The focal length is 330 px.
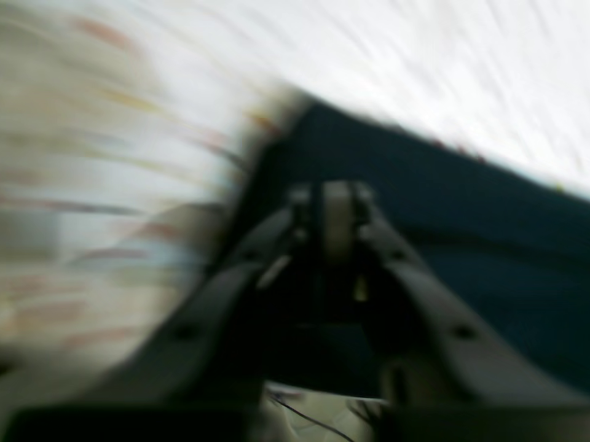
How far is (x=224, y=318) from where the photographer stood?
69 millimetres

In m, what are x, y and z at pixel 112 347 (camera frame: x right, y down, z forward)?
(-0.099, 0.069, 0.192)

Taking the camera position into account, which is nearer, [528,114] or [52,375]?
[52,375]

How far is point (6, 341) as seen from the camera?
0.583ft

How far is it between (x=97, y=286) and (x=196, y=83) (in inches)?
4.86

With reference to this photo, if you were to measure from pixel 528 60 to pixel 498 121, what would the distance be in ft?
0.162

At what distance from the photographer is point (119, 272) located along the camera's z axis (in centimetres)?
19.4

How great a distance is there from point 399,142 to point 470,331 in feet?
0.561

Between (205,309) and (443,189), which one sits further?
(443,189)

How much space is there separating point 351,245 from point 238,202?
0.115m

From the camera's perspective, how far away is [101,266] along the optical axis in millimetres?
192

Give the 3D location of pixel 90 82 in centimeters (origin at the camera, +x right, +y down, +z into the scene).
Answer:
(-10.4, -7.1, 18.2)

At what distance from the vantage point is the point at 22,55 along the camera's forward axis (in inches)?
6.80

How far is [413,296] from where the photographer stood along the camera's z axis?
0.070 m

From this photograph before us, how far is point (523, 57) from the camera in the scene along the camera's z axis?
0.737ft

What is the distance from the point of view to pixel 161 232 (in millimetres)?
197

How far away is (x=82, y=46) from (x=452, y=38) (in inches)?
8.54

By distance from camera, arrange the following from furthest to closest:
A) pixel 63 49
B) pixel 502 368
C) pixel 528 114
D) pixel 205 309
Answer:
pixel 528 114 > pixel 63 49 > pixel 205 309 > pixel 502 368

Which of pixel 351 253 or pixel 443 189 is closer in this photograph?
pixel 351 253

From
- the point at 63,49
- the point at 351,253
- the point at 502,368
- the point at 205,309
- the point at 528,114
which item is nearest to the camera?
the point at 502,368

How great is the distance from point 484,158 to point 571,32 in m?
0.116

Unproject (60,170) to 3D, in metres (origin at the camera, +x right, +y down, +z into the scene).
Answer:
(-0.120, -0.026, 0.183)

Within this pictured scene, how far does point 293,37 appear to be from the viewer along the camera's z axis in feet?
0.648
